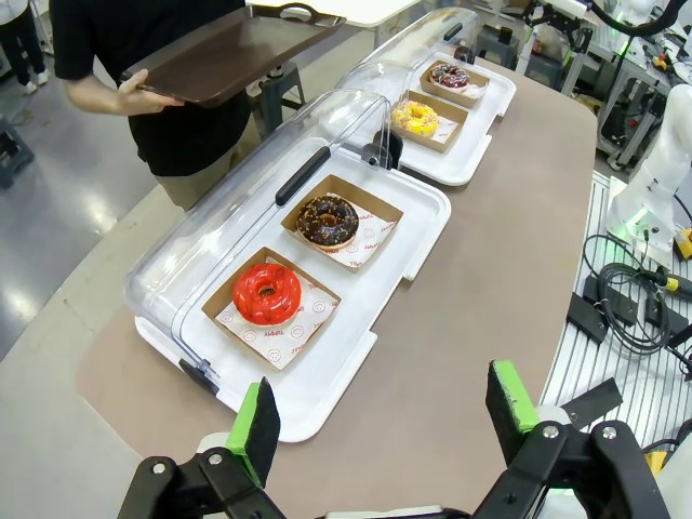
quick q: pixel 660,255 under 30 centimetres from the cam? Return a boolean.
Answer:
false
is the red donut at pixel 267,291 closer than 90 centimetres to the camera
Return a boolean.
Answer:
true
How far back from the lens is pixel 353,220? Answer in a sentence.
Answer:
Pixel 353,220 is at a depth of 59.1 centimetres.
